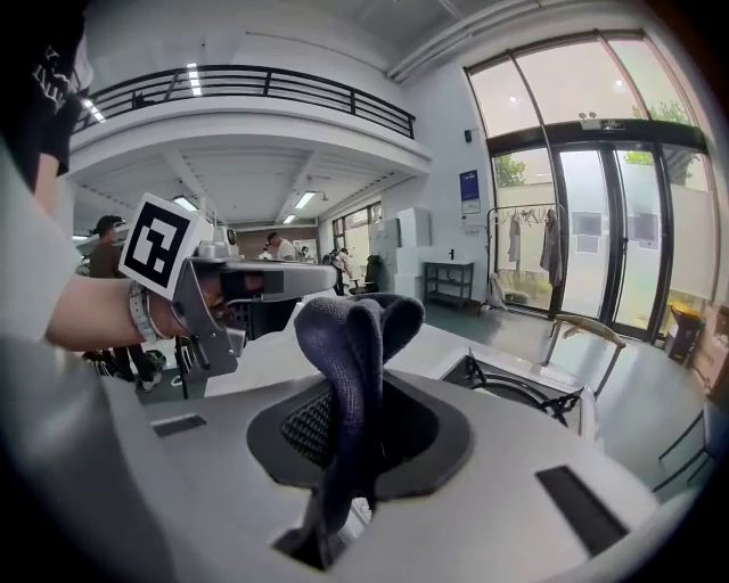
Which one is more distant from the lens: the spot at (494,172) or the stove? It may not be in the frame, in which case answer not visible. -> The spot at (494,172)
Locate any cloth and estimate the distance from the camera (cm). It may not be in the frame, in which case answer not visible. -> (353,341), 8cm
